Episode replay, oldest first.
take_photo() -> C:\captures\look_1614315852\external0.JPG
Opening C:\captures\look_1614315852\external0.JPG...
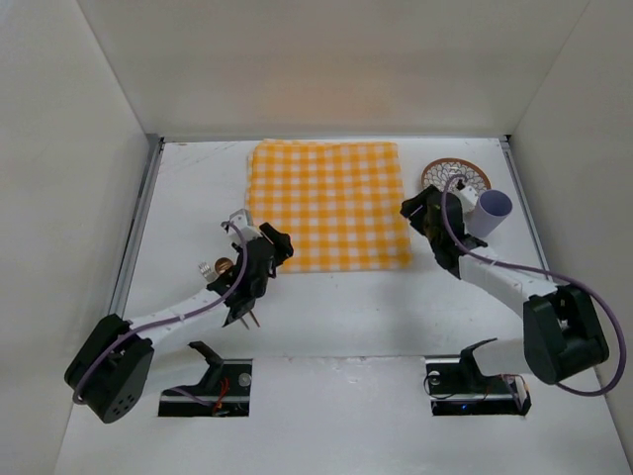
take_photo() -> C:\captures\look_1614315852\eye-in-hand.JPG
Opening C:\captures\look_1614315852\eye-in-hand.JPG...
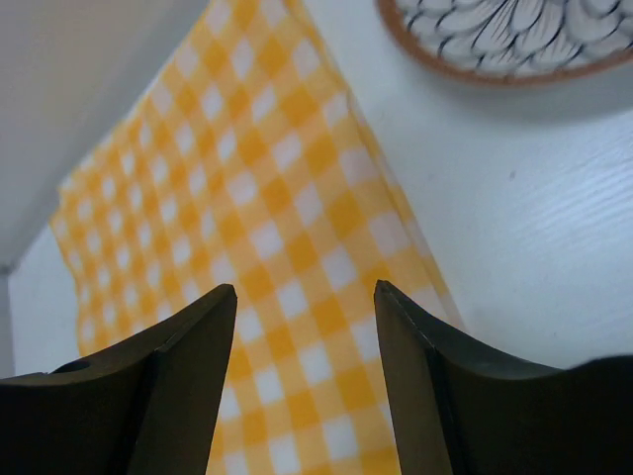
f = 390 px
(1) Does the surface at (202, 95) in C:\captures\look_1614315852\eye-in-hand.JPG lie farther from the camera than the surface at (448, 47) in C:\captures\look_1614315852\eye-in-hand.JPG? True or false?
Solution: True.
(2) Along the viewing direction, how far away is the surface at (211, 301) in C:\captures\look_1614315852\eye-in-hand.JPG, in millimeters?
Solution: 121
